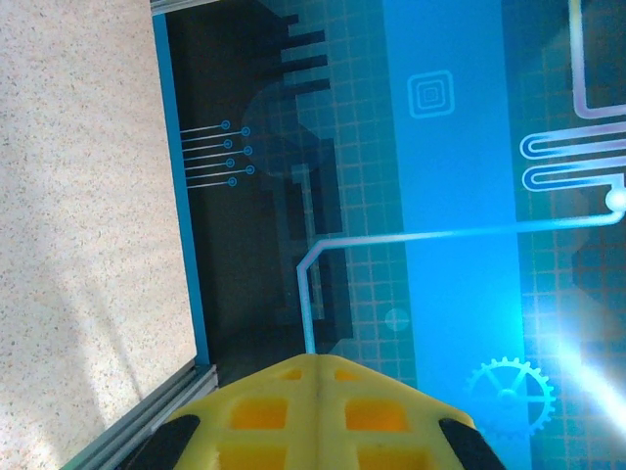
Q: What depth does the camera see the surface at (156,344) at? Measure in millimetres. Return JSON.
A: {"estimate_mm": 606}
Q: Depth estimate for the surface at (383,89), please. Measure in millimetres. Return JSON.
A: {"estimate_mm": 678}
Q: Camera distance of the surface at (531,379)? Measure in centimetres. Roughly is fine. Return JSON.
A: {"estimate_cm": 67}
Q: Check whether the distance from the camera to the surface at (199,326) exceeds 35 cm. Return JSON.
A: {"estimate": true}
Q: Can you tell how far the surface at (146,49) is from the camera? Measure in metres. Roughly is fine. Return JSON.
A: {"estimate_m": 0.65}
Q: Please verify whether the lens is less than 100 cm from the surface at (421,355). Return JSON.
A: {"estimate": true}
